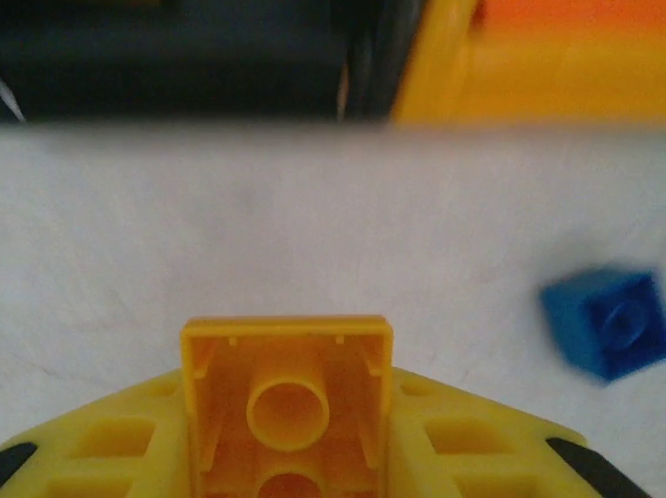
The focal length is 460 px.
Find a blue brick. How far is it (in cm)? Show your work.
Pixel: (604, 311)
Edge pixels: (591, 271), (625, 373)
Span in the image = sqrt((625 - 591)^2 + (373 - 271)^2) = 108 px
Actual span ≈ 3.6 cm
Depth = focal length * actual span / span in the image = 460 * 3.6 / 108 = 15.3 cm
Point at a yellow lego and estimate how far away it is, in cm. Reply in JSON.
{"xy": [280, 407], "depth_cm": 7.8}
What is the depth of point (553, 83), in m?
0.129
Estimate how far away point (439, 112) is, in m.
0.131
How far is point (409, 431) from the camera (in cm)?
6.5
